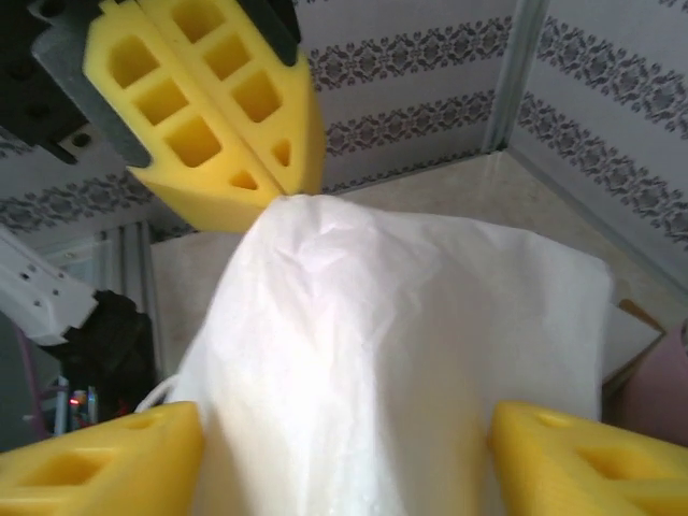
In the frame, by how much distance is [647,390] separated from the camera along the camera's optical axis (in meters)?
0.421

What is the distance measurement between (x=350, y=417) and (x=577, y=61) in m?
0.810

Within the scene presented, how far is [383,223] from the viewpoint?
0.308 ft

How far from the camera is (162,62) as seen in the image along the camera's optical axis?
0.097 meters

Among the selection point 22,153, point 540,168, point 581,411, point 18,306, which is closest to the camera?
point 581,411

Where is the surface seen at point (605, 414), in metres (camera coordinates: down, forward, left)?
(0.179, 0.492, -0.308)

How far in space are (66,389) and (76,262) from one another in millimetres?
235

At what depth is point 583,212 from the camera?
732mm

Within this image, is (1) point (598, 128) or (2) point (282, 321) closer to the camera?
(2) point (282, 321)

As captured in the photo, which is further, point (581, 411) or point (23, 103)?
point (23, 103)

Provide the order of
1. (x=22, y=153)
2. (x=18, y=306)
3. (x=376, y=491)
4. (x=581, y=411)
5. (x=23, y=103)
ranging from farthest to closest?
(x=22, y=153), (x=18, y=306), (x=23, y=103), (x=581, y=411), (x=376, y=491)

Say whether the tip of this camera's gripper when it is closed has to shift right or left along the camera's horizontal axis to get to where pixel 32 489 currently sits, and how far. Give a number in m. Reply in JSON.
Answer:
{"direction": "left", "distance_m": 0.045}

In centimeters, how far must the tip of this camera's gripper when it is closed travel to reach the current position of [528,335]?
4.9

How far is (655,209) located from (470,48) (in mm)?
407

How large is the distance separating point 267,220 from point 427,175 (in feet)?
2.470

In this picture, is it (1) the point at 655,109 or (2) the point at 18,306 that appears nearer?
(2) the point at 18,306

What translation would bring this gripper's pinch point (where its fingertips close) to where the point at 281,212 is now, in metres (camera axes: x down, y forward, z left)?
(-0.047, 0.004, 0.015)

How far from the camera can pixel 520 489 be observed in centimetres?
7.9

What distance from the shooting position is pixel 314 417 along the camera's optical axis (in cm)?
7.6

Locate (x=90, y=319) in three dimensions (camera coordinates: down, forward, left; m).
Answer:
(0.059, 0.429, 0.259)

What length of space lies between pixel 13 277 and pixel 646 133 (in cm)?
80.9

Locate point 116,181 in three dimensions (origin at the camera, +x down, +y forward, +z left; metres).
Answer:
(-0.131, 0.675, 0.366)

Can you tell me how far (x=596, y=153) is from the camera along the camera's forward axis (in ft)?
2.326

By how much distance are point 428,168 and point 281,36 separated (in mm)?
849

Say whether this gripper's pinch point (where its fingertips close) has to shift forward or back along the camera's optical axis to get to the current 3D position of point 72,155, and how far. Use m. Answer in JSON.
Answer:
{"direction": "forward", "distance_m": 0.061}

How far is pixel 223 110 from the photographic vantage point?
0.327 feet

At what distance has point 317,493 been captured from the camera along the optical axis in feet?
0.232
